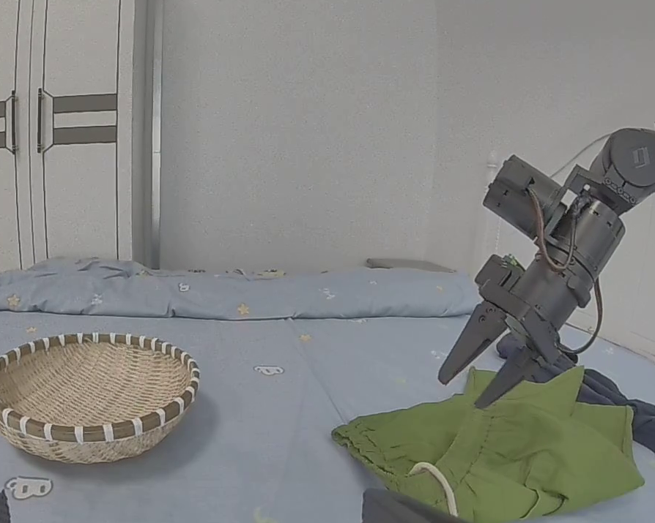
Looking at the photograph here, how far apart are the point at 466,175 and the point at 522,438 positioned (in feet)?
5.770

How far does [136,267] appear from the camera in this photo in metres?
1.108

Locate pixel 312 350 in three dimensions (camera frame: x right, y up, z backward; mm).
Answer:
(-26, -179, -771)

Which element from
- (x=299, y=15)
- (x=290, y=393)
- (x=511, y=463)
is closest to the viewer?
(x=511, y=463)

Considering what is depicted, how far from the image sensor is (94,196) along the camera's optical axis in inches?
47.44

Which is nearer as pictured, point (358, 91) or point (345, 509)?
point (345, 509)

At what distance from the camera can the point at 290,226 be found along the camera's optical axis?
204.8 cm

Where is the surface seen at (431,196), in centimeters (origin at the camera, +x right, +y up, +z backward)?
(61.6, 37.9, -231.9)

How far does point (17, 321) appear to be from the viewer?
2.171ft

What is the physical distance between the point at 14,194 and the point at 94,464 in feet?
4.170

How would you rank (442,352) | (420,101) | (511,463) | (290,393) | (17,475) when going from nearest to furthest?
(17,475) < (511,463) < (290,393) < (442,352) < (420,101)

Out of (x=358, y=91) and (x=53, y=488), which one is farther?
(x=358, y=91)

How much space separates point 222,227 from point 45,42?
3.881ft

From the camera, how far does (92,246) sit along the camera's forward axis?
4.039 ft

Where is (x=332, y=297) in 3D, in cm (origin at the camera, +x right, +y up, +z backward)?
(1.6, -9.5, -104.3)

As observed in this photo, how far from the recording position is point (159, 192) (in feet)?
5.761

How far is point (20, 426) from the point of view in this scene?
0.825 feet

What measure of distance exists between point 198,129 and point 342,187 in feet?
2.680

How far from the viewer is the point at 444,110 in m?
2.178

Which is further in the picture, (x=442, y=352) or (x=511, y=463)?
(x=442, y=352)

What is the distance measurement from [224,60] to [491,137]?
132.0cm

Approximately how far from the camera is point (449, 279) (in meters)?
1.327

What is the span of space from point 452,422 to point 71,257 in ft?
4.411
